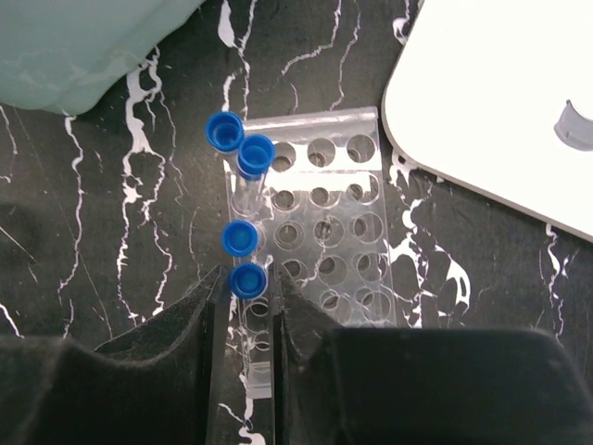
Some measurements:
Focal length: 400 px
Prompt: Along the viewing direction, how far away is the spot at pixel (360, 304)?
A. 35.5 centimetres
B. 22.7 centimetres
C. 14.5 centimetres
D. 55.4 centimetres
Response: B

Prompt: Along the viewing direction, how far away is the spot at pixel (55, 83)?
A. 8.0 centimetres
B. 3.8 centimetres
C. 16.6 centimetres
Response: C

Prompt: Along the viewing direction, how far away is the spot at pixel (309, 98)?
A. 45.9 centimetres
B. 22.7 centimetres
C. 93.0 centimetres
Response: B

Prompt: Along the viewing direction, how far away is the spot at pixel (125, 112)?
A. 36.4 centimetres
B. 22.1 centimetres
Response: B

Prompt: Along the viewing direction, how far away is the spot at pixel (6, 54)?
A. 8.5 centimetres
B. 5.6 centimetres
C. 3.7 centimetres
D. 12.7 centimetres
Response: D

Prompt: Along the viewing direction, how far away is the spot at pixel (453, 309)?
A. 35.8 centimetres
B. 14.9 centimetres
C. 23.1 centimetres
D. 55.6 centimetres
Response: C

